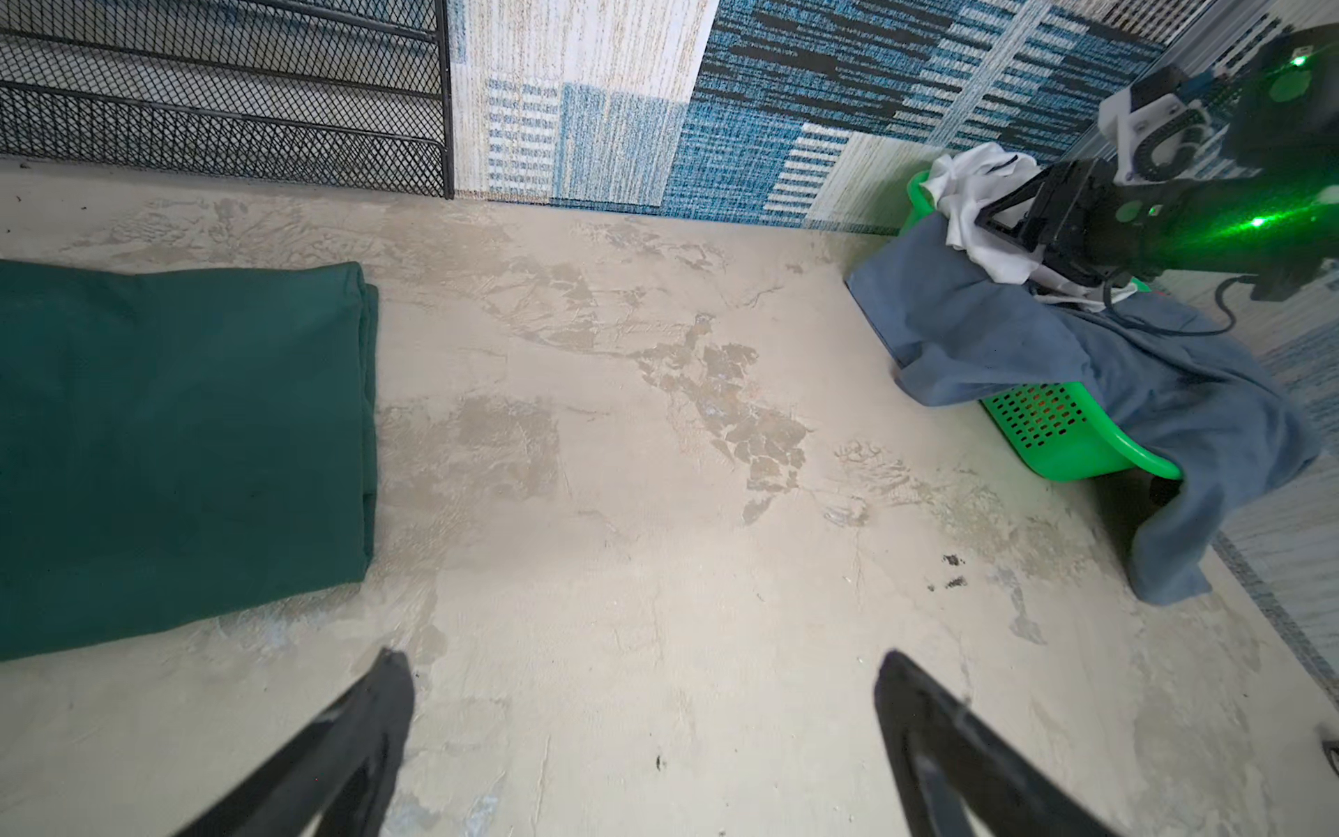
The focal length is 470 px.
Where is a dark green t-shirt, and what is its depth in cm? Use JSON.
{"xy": [173, 448], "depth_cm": 27.0}
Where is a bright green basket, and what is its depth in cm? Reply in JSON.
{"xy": [1050, 427], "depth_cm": 44.7}
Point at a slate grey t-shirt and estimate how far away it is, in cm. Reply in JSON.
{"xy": [1015, 340], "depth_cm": 43.9}
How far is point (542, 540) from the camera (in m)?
0.320
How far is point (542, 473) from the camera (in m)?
0.345
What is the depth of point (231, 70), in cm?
36.2
